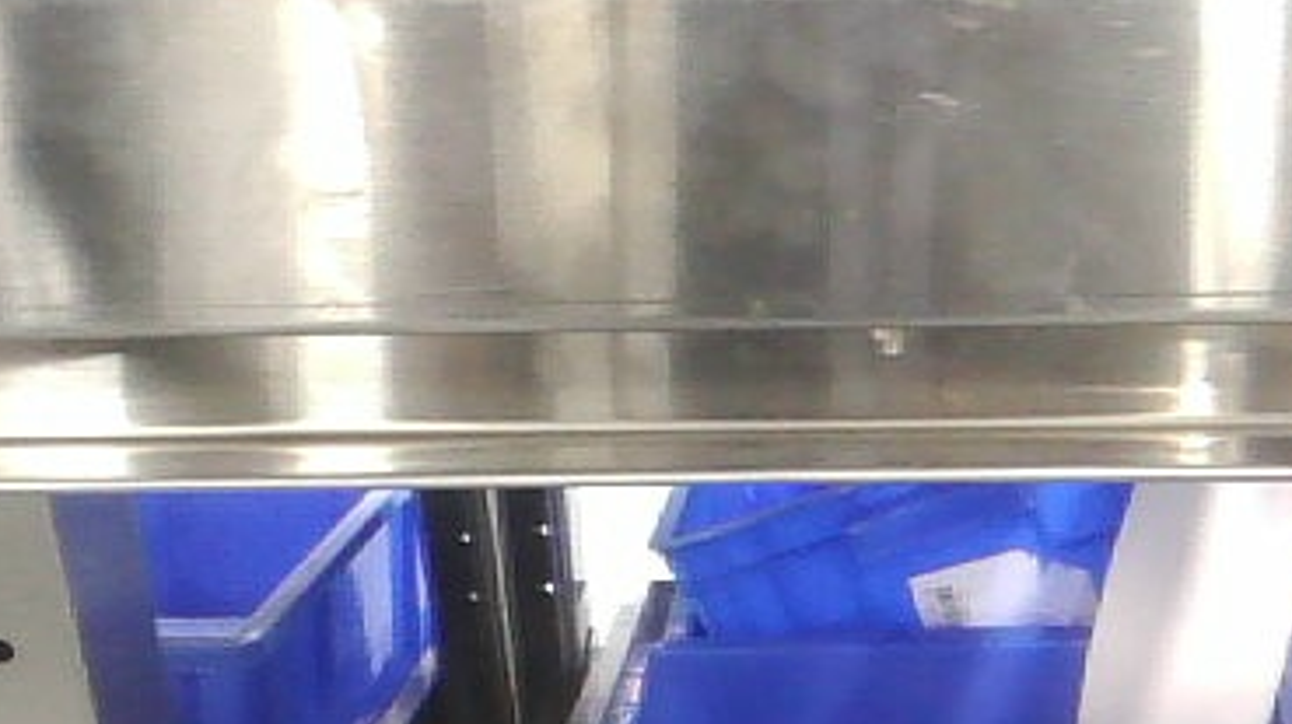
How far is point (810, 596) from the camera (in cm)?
97.4
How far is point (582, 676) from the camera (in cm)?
127.0
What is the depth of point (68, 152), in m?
0.310
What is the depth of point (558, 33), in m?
0.303
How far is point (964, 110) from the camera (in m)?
0.306
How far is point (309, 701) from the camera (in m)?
1.077
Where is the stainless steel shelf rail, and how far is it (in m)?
(845, 201), 0.312 m
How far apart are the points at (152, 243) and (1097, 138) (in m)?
0.173
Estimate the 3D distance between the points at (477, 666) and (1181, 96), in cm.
108.0
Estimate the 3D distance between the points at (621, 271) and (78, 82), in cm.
10.1
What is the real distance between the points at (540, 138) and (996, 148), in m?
0.081
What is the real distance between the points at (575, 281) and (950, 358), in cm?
7.9
